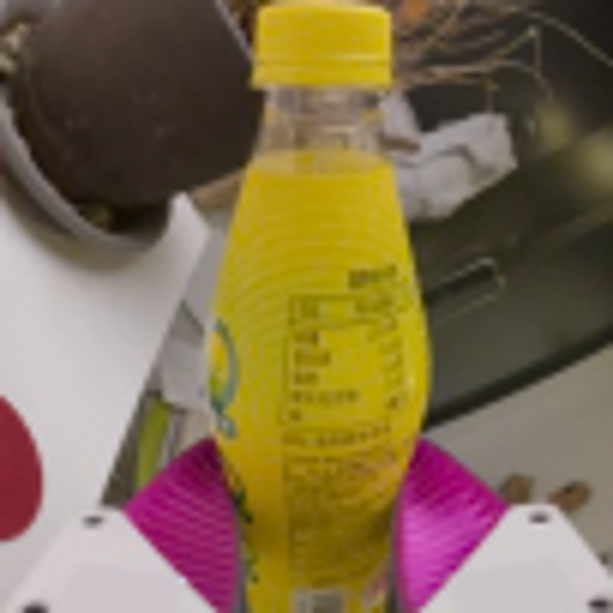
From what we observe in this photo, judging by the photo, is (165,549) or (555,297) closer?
(165,549)

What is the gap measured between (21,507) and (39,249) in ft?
0.640

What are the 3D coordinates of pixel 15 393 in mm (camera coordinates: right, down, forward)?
(-179, 59, 286)

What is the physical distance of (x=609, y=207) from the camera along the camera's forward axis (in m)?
2.952

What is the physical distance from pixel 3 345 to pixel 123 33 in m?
0.220

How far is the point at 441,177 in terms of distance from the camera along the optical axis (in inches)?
82.74

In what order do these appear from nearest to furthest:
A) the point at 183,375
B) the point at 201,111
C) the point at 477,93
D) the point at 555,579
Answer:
1. the point at 555,579
2. the point at 201,111
3. the point at 183,375
4. the point at 477,93

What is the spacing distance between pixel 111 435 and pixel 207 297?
179.9cm

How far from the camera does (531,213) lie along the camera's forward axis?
297.1cm

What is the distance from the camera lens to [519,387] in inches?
146.52

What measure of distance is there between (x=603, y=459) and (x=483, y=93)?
8.092 feet

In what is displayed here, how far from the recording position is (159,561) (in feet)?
0.286

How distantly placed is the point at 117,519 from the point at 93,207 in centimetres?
37.4

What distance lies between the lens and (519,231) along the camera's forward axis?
9.984ft

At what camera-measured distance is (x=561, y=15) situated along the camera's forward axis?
2.145 m

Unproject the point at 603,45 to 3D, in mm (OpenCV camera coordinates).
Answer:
(1605, -1340, 2221)

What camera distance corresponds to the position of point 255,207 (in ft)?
0.309

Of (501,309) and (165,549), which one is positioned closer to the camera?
(165,549)

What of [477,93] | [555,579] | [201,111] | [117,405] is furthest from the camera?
[477,93]

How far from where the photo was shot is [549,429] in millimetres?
3369

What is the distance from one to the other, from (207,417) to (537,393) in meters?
3.261

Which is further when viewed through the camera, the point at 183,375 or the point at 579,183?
the point at 579,183

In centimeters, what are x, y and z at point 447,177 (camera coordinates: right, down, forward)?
(59.4, -53.2, 210.4)
